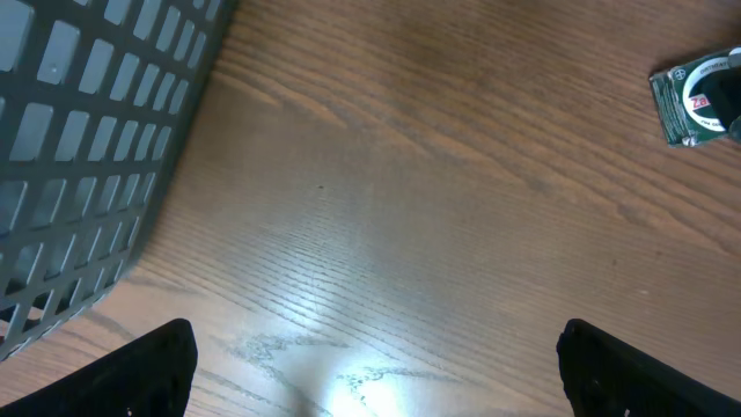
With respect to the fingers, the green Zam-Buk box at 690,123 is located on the right.
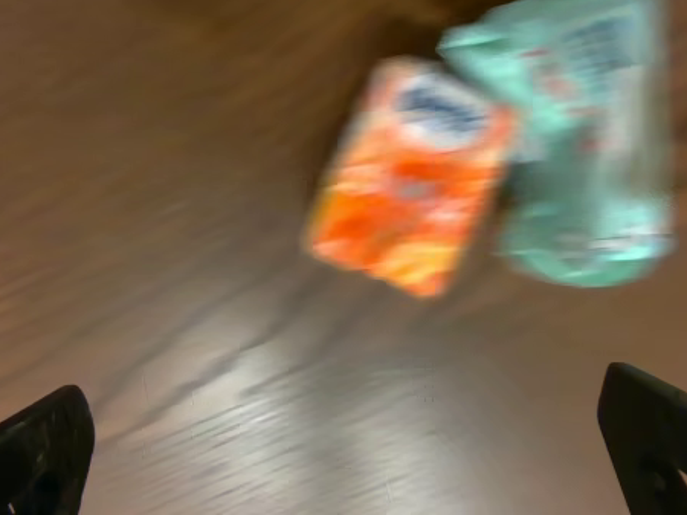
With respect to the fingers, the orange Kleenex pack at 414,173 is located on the right.
